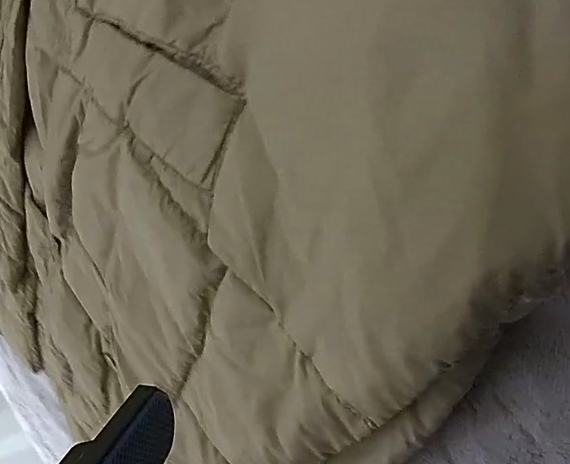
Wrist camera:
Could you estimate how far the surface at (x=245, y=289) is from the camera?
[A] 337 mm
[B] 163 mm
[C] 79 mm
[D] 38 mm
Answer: B
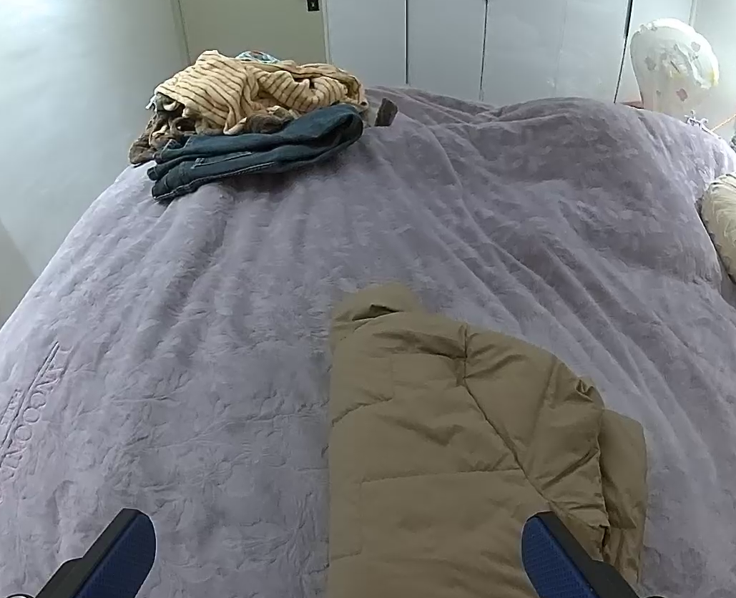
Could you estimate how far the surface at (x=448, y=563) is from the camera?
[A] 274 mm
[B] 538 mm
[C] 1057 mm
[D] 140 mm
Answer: A
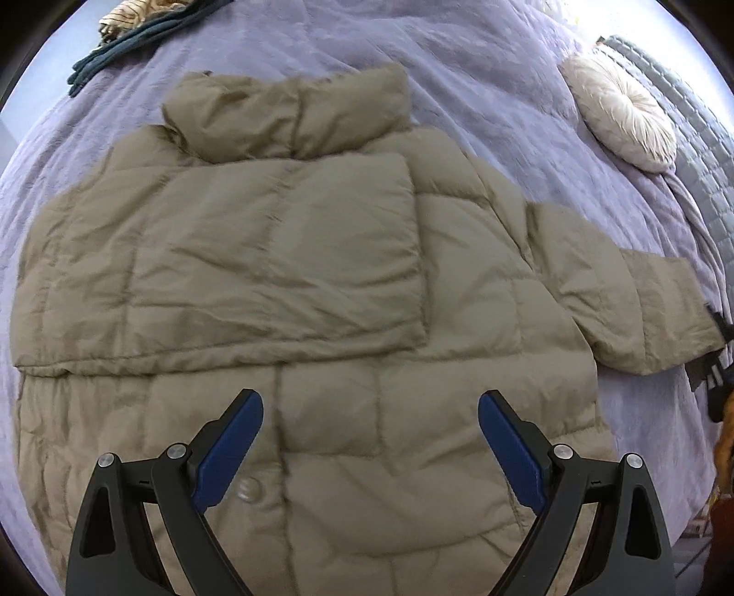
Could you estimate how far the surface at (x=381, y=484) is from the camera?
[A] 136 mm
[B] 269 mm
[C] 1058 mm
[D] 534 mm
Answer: A
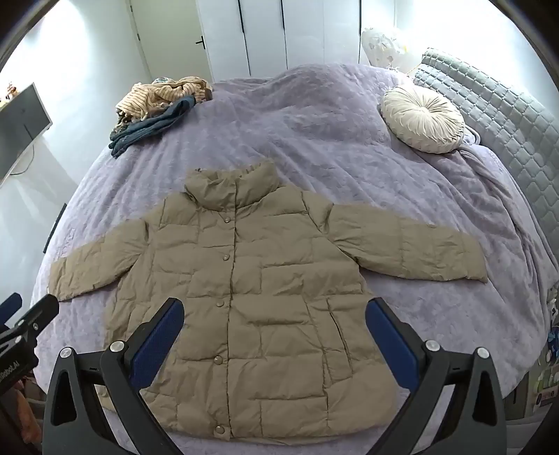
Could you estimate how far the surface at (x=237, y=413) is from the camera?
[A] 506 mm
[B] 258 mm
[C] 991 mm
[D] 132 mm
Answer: B
